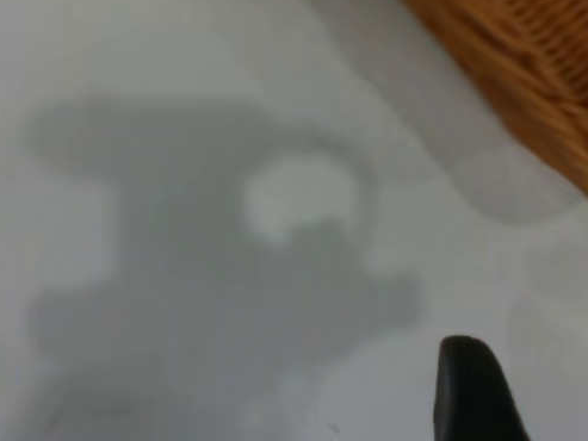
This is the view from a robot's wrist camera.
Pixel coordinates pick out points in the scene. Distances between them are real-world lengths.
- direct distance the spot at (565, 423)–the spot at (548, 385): 0.8 inches
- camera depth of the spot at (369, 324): 12.1 inches
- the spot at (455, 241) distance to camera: 12.3 inches
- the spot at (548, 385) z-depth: 12.7 inches
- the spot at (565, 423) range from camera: 12.8 inches
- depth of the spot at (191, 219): 11.6 inches
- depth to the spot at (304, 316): 11.9 inches
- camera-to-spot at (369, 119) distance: 12.1 inches
